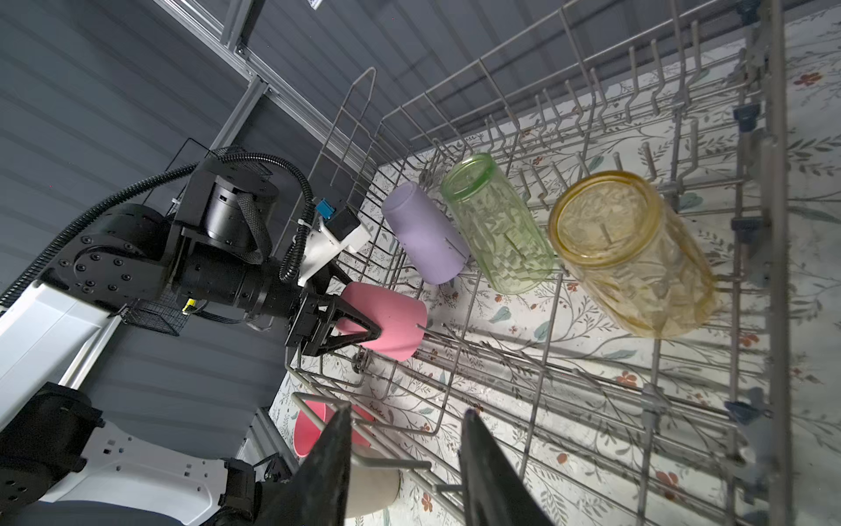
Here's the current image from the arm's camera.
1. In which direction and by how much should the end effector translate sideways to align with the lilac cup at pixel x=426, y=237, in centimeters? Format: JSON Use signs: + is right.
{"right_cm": 2.1}
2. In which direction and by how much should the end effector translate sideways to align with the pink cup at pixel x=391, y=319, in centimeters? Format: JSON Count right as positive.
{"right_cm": -2.2}
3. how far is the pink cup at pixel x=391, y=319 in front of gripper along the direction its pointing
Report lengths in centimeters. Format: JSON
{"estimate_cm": 22.6}
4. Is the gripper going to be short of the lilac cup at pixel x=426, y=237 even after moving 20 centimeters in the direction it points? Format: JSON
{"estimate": true}
